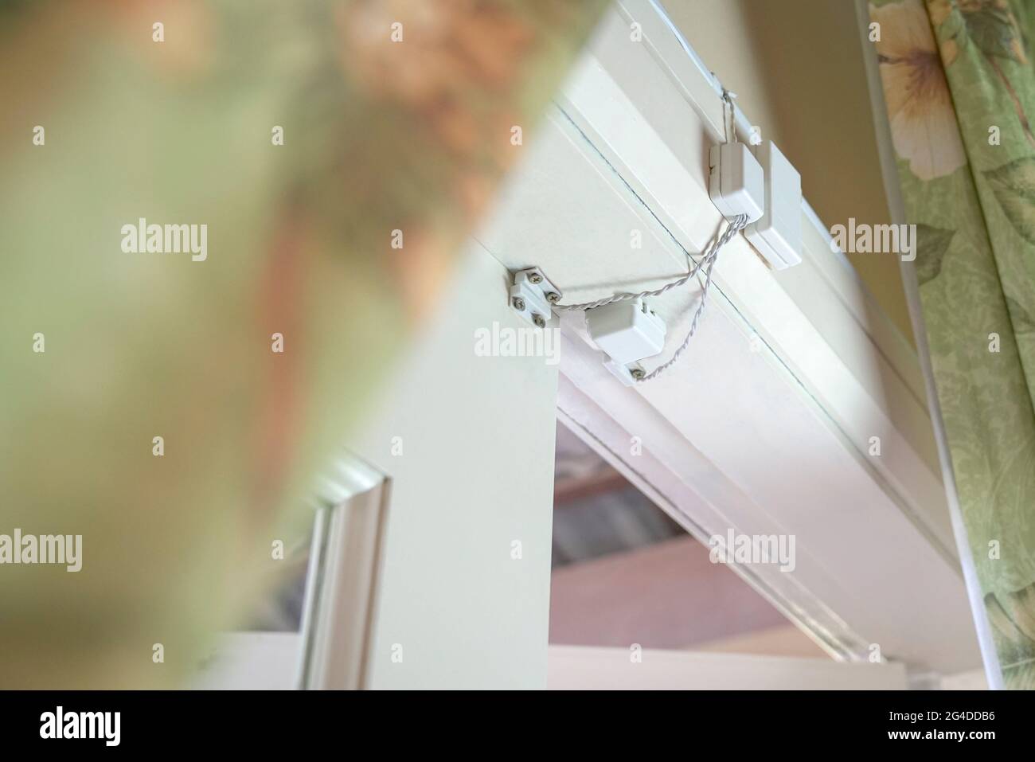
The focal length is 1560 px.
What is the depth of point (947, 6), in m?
0.879
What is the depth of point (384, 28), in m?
0.583
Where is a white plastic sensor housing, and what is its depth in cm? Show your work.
Location: (779, 210)
Edges: (771, 141), (779, 269)
Apparent size = √((779 − 771)² + (269 − 141)²) = 128 px
Real size ≈ 6.0 cm
Depth = focal length × real size ÷ apparent size = 1560 × 6.0 ÷ 128 = 73.1 cm
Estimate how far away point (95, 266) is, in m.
0.485
